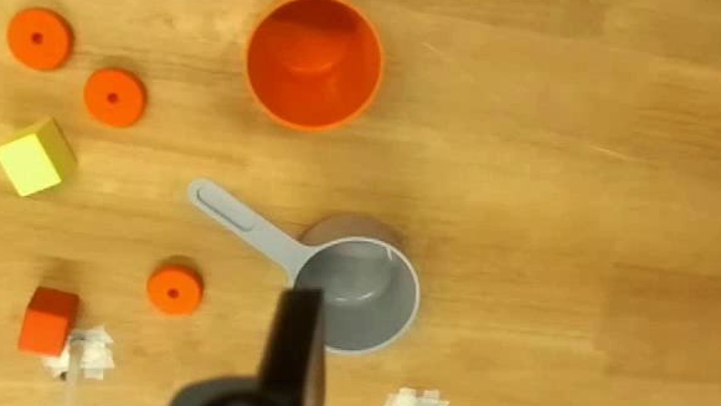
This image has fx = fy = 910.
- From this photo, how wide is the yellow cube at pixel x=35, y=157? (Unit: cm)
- 4.0 centimeters
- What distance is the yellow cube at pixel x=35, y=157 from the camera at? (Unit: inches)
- 21.9 inches
